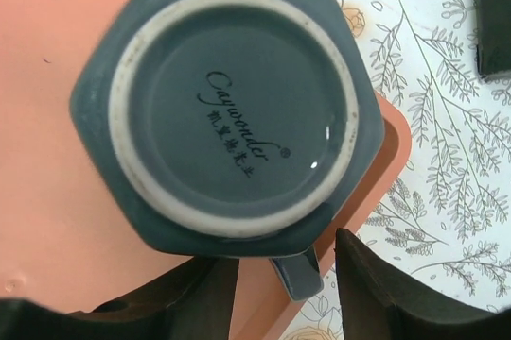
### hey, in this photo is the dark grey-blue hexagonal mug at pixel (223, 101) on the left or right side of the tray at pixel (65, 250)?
Right.

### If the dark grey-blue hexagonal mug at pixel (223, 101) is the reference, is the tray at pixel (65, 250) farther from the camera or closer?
Farther.

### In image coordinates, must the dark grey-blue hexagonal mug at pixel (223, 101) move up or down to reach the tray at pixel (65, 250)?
Down.

